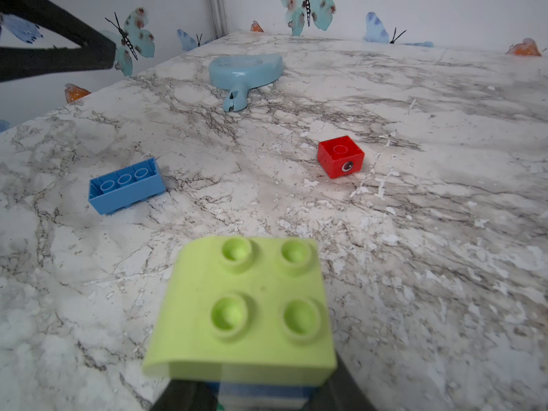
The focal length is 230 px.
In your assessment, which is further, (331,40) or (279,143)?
(331,40)

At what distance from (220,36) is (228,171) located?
24.15 inches

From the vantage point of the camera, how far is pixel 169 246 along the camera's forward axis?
0.19 metres

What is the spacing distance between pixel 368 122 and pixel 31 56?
30.5cm

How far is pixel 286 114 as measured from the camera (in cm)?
32.1

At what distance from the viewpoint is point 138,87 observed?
1.371ft

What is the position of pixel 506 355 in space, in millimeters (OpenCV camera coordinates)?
(125, 76, 136)

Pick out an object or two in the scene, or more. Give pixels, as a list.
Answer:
- lime brick (244,302)

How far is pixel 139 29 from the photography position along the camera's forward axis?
0.51m

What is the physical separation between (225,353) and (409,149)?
0.887ft

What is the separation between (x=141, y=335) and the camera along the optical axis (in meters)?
0.14

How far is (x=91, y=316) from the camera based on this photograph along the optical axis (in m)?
0.15

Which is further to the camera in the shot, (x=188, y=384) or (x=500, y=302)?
(x=500, y=302)

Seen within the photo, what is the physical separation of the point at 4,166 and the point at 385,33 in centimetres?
67.5

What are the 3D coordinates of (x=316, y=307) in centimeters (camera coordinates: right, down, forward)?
(1.1, 2.5, 6.2)

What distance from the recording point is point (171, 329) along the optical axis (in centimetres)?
5.8

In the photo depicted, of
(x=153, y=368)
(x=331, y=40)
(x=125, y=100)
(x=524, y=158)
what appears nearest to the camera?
(x=153, y=368)

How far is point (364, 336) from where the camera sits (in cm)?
14.2
